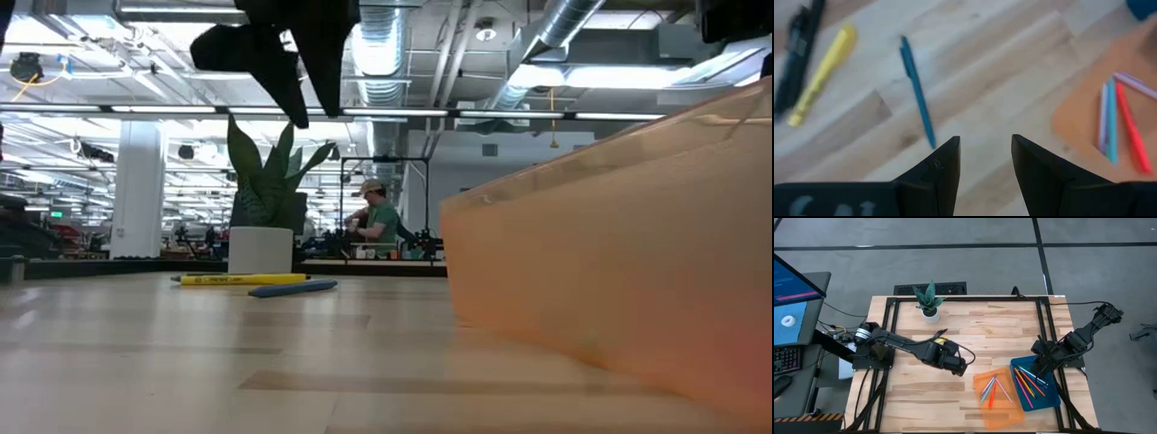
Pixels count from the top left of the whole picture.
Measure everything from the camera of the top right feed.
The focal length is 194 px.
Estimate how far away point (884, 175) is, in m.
0.24
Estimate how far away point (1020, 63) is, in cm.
25.9
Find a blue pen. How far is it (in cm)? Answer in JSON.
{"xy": [916, 90], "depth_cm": 24.2}
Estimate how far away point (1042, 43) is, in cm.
26.3
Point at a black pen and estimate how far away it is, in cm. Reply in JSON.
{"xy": [798, 54], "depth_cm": 22.3}
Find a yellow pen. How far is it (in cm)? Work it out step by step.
Position in the image: (822, 71)
Edges: (794, 125), (854, 26)
Span in the image = sqrt((854 - 794)^2 + (125 - 26)^2) = 116 px
True span: about 13.6 cm
Distance from the camera = focal length * true span / span in the image = 194 * 13.6 / 116 = 22.7 cm
